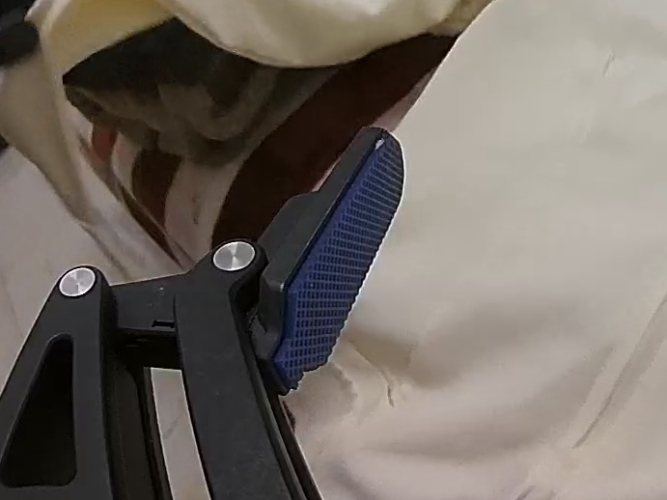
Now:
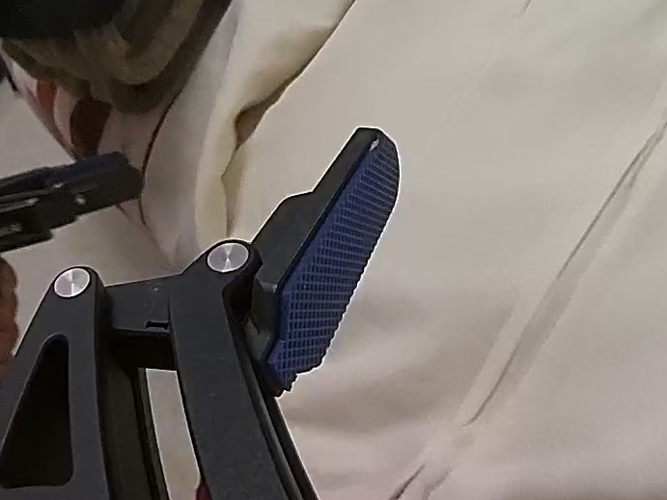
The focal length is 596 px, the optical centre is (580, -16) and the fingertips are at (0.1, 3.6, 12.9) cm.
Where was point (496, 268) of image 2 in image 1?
[596, 309]
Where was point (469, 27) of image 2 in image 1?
[552, 92]
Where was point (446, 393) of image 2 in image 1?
[552, 421]
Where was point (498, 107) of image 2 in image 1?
[587, 165]
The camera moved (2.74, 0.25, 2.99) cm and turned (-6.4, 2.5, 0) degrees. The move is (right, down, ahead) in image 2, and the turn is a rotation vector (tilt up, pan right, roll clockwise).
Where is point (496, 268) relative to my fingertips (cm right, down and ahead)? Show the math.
In image 1: (596, 309)
Lens distortion: too large to triangulate
Estimated depth ≈ 19.9 cm
Right of the camera ≈ -3.1 cm
Down from the camera ≈ 10.4 cm
From the fingertips = (right, down, depth) - fingertips = (-3.1, 10.4, 19.9) - (0.1, 3.6, 12.9) = (-3.2, 6.8, 7.0) cm
Between the fingers? no
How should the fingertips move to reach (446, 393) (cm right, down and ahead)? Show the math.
In image 1: (552, 421)
Lens distortion: too large to triangulate
Estimated depth ≈ 17.0 cm
Right of the camera ≈ -4.7 cm
Down from the camera ≈ 14.4 cm
From the fingertips = (right, down, depth) - fingertips = (-4.7, 14.4, 17.0) - (0.1, 3.6, 12.9) = (-4.8, 10.8, 4.1) cm
Between the fingers? no
